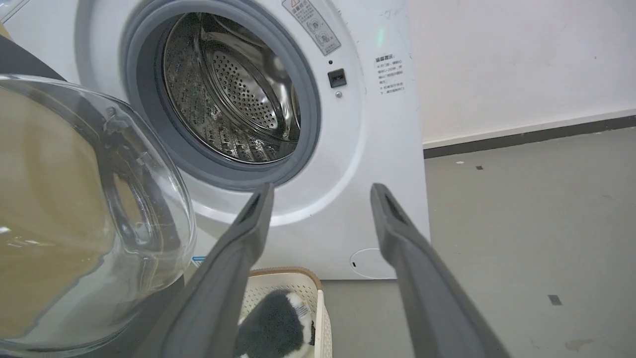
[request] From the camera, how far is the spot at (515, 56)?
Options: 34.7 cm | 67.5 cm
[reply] 67.5 cm
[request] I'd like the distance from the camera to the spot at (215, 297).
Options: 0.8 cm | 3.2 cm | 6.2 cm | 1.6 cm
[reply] 6.2 cm
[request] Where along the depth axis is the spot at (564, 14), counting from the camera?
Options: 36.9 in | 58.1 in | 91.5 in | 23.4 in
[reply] 23.4 in
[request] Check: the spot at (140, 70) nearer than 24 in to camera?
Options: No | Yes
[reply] Yes
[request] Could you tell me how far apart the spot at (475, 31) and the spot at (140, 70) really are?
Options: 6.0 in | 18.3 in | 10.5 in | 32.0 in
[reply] 32.0 in
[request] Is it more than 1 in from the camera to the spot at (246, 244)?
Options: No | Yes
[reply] Yes
